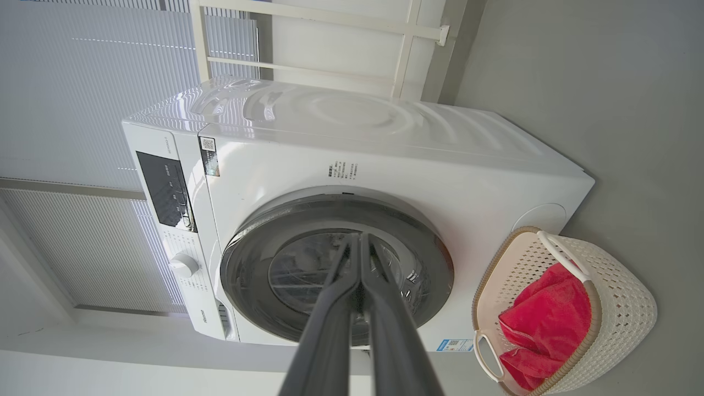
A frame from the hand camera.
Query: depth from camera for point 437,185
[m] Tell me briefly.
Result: In this image, the depth of point 437,185 is roughly 0.46 meters.
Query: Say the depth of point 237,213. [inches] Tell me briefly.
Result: Point 237,213 has a depth from the camera of 19 inches.
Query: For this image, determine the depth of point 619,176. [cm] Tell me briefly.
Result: Measured from the camera, point 619,176 is 48 centimeters away.
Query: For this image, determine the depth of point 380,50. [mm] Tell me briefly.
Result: The z-distance from the camera to point 380,50 is 1102 millimeters.
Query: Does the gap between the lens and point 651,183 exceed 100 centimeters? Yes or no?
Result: No.
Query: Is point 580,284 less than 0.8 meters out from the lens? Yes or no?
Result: Yes.
